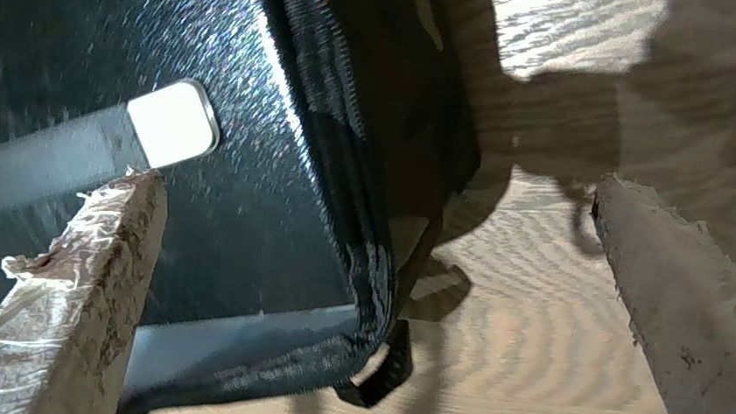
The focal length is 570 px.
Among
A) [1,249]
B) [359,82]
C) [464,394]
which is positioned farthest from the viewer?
[464,394]

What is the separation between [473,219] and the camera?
362 mm

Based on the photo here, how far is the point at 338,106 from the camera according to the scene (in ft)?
0.63

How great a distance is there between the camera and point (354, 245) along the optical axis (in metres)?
0.21

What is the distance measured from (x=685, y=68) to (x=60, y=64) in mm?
303

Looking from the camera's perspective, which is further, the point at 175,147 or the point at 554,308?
the point at 554,308

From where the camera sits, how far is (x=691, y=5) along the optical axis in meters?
0.30

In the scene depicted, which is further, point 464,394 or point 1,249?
point 464,394

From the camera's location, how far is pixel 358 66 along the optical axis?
0.647ft

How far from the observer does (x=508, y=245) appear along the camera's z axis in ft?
1.18

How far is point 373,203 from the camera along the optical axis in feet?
0.67

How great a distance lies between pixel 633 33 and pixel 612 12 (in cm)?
1.6

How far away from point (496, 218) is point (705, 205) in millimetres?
113

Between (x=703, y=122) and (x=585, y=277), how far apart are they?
10.7 centimetres

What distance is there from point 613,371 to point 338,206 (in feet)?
0.83

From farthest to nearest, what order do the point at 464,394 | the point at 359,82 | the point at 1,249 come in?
the point at 464,394, the point at 1,249, the point at 359,82

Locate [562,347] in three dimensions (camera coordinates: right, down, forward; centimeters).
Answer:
(12.5, 9.1, 36.8)

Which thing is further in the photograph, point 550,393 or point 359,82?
point 550,393

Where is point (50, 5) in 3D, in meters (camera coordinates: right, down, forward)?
(-0.125, -0.079, 0.216)

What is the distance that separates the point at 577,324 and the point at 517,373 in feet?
0.17

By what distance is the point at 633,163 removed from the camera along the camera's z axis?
0.33 m

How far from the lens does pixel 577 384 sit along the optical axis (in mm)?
372

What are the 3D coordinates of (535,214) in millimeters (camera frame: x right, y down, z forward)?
(101, 5, 350)
